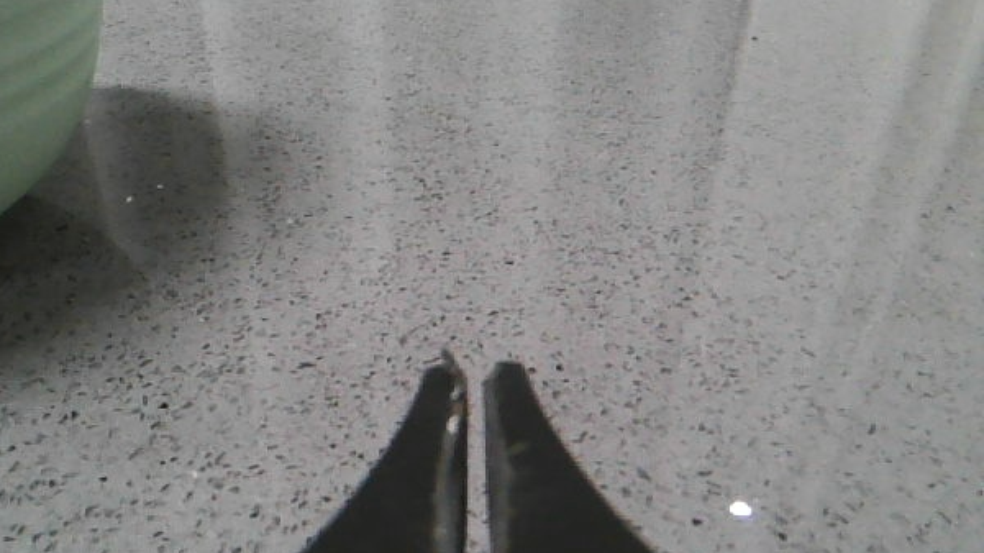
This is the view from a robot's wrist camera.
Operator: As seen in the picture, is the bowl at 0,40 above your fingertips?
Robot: Yes.
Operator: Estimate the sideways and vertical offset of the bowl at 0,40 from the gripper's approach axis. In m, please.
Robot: 0.108 m to the left, 0.040 m up.
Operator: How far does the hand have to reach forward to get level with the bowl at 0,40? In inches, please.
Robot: 3.7 in.
